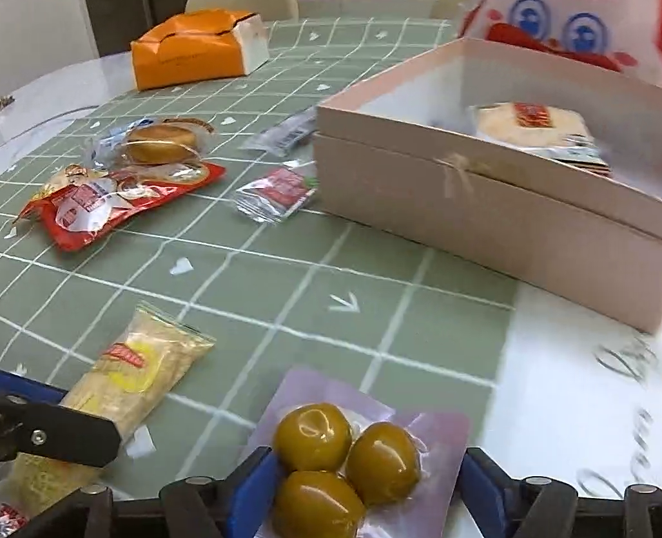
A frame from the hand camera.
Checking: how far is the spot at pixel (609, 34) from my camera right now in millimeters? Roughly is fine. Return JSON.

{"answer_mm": 291}

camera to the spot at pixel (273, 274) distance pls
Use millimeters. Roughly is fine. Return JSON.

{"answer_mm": 244}

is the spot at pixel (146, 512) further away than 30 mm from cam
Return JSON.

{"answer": true}

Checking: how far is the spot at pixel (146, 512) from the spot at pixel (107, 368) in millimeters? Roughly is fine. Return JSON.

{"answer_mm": 107}

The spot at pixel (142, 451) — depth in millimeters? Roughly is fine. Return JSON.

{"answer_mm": 171}

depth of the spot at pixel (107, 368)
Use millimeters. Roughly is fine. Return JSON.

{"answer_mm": 173}

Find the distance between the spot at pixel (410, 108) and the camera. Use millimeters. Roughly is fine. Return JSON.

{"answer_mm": 324}

